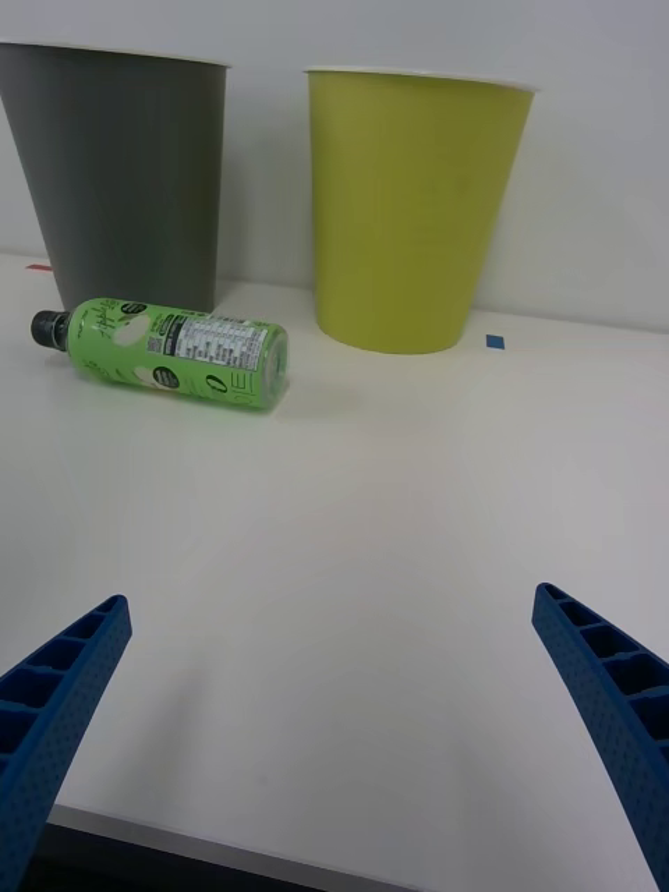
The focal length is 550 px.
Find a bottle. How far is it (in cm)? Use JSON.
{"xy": [145, 344], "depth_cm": 40.0}
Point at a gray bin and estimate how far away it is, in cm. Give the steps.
Location: (119, 174)
Opposite edges: (26, 175), (219, 184)
Size in the image = sqrt((219 - 26)**2 + (184 - 175)**2) = 193 px
True size ~ 16.9 cm
Distance from the camera = focal length * true size / size in the image = 550 * 16.9 / 193 = 48.2 cm
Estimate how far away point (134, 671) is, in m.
0.229
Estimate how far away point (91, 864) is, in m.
0.175
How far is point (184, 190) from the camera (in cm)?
48.7
